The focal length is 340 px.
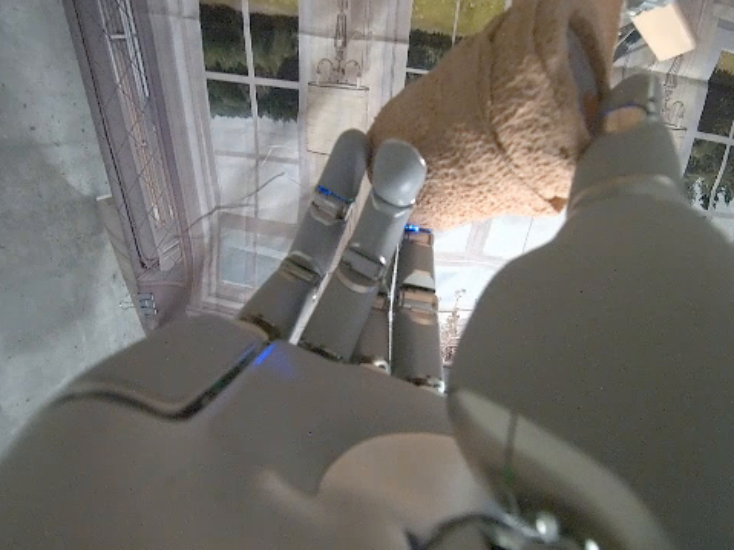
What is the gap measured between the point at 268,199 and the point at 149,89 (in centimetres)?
25.9

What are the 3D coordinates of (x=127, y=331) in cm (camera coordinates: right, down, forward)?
(-66.7, 15.0, 101.1)

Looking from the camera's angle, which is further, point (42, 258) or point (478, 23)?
point (42, 258)

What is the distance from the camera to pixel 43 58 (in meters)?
0.68

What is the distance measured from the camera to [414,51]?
0.59 metres

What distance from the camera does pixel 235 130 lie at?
68.2cm

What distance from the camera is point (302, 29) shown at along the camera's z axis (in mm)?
605

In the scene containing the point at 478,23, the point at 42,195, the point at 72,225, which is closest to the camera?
the point at 478,23

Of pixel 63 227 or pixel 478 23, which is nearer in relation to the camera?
pixel 478 23

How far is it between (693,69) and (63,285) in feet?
4.17

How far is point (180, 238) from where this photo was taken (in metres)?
0.78

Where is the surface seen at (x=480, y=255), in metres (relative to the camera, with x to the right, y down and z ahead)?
(0.230, -0.036, 0.670)

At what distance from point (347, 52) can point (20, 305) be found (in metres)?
0.74

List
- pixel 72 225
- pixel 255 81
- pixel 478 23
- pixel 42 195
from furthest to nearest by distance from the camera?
pixel 72 225, pixel 42 195, pixel 255 81, pixel 478 23

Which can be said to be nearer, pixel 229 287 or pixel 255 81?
pixel 255 81

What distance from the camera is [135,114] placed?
66.4 cm

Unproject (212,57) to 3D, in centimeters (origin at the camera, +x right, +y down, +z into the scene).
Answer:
(-26.7, -35.1, 63.1)

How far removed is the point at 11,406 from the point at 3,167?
40.4 cm

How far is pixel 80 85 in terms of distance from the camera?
0.77 m

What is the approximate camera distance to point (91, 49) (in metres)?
0.62

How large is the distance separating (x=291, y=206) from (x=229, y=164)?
5.67 inches

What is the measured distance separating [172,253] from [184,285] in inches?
2.77

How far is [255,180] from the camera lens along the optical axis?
709 millimetres
